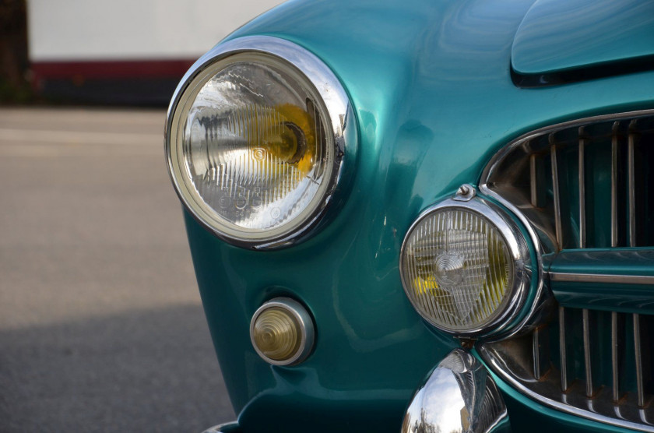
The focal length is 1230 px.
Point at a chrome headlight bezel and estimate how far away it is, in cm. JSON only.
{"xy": [334, 140], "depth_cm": 118.6}
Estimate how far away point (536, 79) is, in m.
1.15
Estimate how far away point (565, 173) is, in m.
1.17
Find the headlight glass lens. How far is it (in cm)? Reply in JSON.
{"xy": [253, 147], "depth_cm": 123.9}
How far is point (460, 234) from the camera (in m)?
1.15
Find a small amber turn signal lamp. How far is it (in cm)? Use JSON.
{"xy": [282, 332], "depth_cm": 122.6}
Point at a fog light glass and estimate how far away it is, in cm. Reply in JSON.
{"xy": [457, 269], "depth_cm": 115.4}
